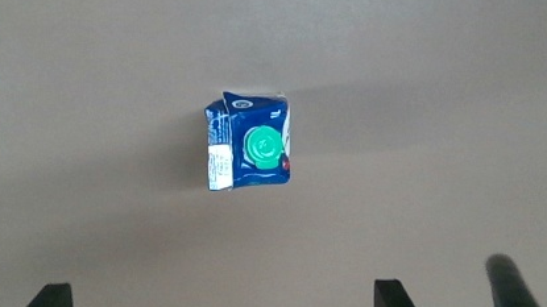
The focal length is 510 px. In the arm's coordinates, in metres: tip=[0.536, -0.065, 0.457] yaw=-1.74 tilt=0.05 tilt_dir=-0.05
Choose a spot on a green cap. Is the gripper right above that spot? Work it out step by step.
Green cap: at (261, 141)
Where the gripper would land: (243, 153)
Error right in the picture ≈ 0.014 m
Error up in the picture ≈ 0.011 m
Picture right, in the arm's axes = (cos(yaw), sin(yaw)) = (cos(-1.74), sin(-1.74)) = (-0.168, -0.986)
Picture up, in the arm's axes = (-sin(yaw), cos(yaw)) = (0.986, -0.168)
Move = error right × picture right + error up × picture up = 0.014 × (-0.168, -0.986) + 0.011 × (0.986, -0.168) = (0.008, -0.016) m
Target = tip + move = (0.536, -0.065) + (0.008, -0.016) = (0.544, -0.081) m
Distance to move = √(0.008² + (-0.016)²) = 0.018 m
Lined up (within 0.02 m)? 0.018 < 0.02, so yes
